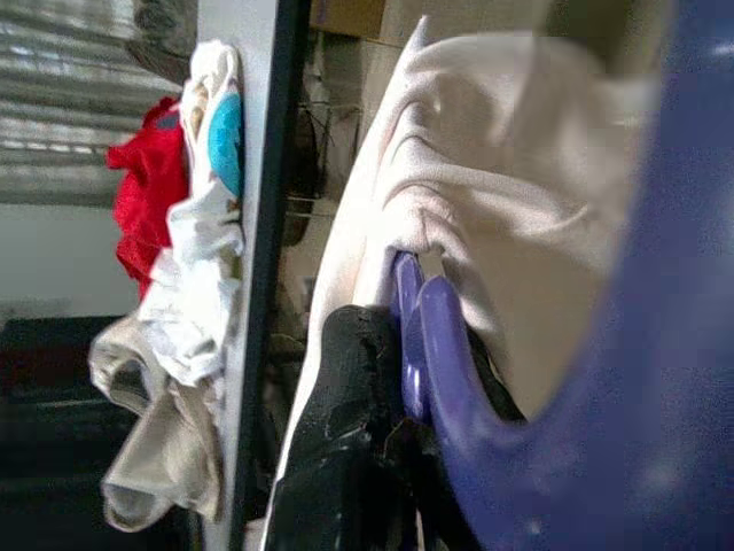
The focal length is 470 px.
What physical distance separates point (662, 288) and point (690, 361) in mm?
13

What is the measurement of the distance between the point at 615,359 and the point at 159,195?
57.5 cm

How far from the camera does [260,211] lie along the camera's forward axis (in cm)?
42.2

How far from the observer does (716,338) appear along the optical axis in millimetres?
59

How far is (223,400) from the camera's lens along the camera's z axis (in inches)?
25.05

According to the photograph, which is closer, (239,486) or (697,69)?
(697,69)

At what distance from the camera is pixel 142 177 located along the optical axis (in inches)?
22.48

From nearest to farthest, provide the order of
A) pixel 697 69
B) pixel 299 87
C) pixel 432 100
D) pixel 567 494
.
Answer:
pixel 567 494 < pixel 697 69 < pixel 432 100 < pixel 299 87

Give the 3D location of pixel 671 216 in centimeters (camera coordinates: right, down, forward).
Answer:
(5.3, -0.9, 7.9)

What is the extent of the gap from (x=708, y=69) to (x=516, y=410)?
0.072 meters

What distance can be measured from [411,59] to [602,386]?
12.8 centimetres

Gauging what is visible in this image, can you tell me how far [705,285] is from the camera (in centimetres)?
6.2

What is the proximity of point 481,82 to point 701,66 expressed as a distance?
3.57 inches

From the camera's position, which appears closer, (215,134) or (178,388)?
(215,134)

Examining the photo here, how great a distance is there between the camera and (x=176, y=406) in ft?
2.232

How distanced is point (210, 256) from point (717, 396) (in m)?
0.464

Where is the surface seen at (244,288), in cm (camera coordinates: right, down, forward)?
(-12.8, 2.0, 48.1)

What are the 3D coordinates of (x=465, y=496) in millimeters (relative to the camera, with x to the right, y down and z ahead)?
(14, 32, 64)

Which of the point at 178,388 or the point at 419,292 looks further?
the point at 178,388

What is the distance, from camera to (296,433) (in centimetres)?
6.5

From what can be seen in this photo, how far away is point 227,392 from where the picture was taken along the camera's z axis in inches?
24.32

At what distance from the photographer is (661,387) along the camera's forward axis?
2.41 inches

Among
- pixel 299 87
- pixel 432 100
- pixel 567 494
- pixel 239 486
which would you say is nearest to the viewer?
pixel 567 494
